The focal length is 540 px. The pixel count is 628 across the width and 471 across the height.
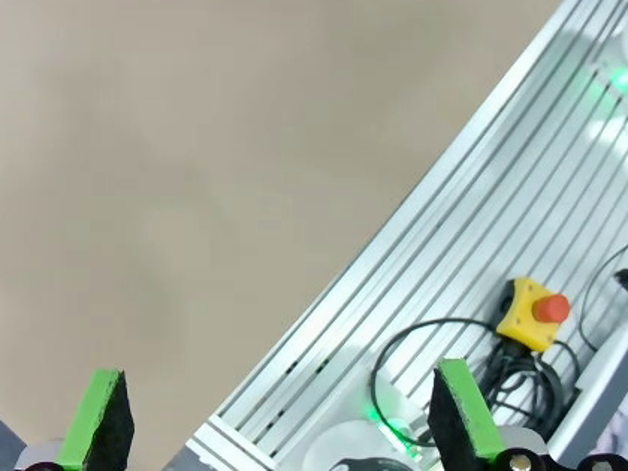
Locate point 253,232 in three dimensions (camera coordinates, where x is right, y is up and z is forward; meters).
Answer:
(-0.062, 0.003, 0.559)

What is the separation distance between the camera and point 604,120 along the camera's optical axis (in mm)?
768

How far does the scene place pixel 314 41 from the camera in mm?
576

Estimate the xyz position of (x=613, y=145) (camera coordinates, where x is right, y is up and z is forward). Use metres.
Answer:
(0.480, 0.141, 0.769)

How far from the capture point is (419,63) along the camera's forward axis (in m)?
0.589

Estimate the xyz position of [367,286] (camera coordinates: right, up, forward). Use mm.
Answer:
(70, -67, 711)

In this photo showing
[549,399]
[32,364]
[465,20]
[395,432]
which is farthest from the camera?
[549,399]

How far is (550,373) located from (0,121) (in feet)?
2.565

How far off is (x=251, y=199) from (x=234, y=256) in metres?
0.062

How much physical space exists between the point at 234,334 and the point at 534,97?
21.82 inches

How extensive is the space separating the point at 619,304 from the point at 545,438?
0.243 metres

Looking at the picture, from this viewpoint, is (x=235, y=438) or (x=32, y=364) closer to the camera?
(x=32, y=364)

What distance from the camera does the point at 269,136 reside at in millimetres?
565

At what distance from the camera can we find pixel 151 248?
0.546m

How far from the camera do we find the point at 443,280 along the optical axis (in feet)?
2.373

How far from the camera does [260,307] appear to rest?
1.824 ft

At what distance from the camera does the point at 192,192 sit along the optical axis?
1.815 feet

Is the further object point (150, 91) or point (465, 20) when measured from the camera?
point (465, 20)

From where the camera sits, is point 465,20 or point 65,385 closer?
point 65,385

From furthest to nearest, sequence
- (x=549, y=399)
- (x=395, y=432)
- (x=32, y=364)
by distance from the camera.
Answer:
(x=549, y=399) → (x=395, y=432) → (x=32, y=364)

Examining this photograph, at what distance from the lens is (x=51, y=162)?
1.759 feet

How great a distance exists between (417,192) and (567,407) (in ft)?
1.316

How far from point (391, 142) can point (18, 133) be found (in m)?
0.412
